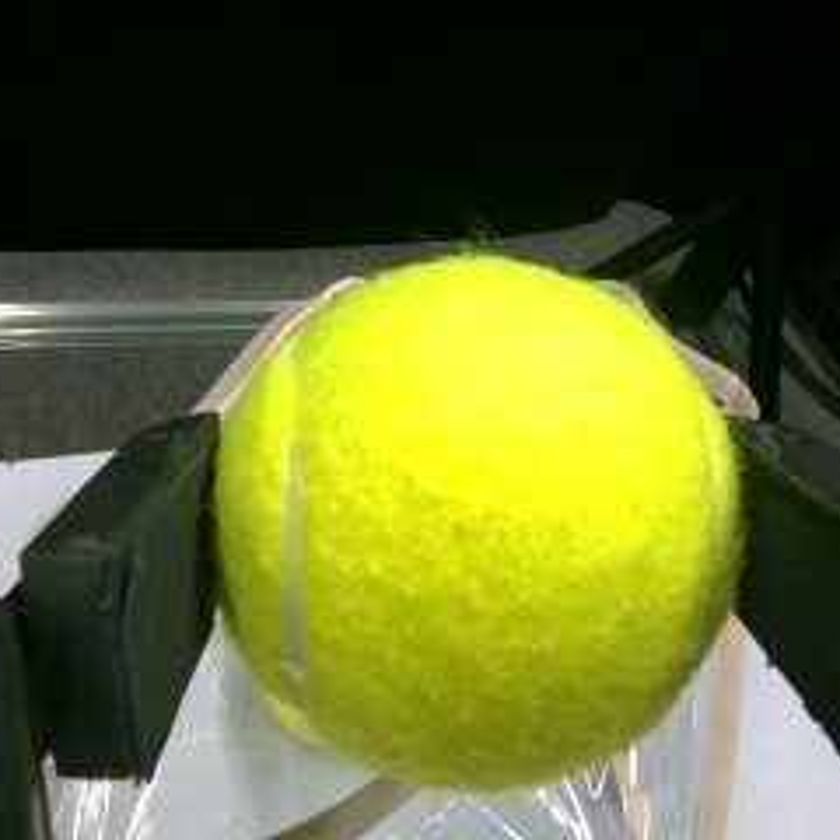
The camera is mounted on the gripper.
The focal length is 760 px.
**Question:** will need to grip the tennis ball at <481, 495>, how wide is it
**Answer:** 0.058 m

